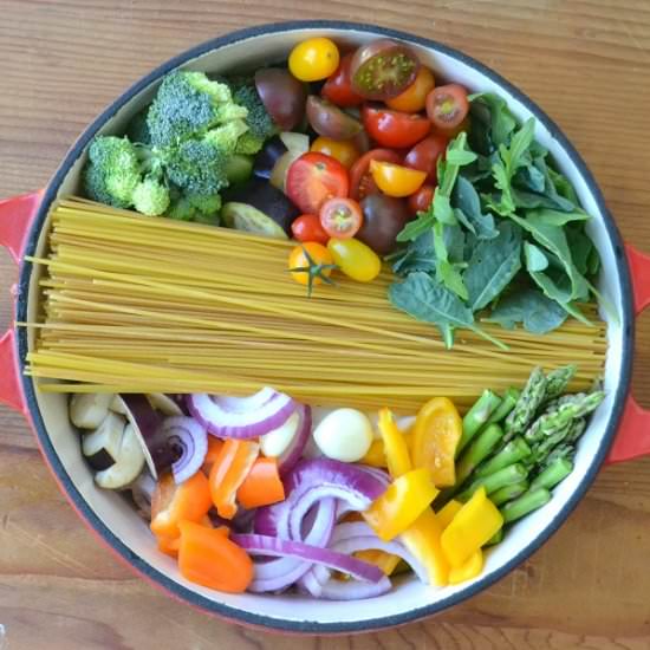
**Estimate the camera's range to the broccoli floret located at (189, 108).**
25.4 in

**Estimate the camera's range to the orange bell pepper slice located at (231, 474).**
26.4 in

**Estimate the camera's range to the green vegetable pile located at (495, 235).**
25.8 in

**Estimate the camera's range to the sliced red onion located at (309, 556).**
26.2 in

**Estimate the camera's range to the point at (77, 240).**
25.8 in

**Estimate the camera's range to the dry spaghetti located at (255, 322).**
26.4 in

